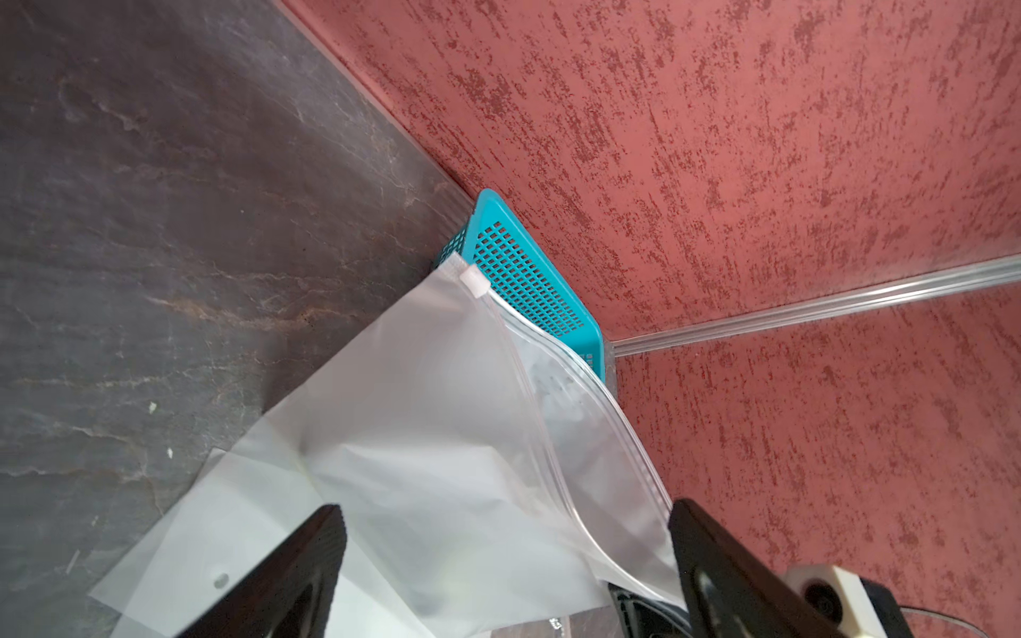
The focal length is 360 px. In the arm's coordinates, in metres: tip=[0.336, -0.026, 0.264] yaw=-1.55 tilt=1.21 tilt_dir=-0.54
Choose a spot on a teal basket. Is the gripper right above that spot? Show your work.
Teal basket: pixel (494, 242)
Where the gripper would land: (186, 509)
Offset right in the image: about 0.217 m
Offset up in the image: about 0.289 m
Image right, in the arm's axes = (cos(yaw), sin(yaw)) = (cos(-1.55), sin(-1.55)) = (0.021, -1.000)
Image up, in the arm's axes = (-sin(yaw), cos(yaw)) = (1.000, 0.021)
Move = offset right * image right + offset up * image up = 0.217 * (0.021, -1.000) + 0.289 * (1.000, 0.021) = (0.294, -0.211) m
Target = tip + move = (0.336, -0.026) + (0.294, -0.211) = (0.630, -0.237) m
Distance to move = sqrt(0.294^2 + (-0.211)^2) = 0.362 m
Lined up (within 0.02 m)? 0.362 >= 0.02, so no
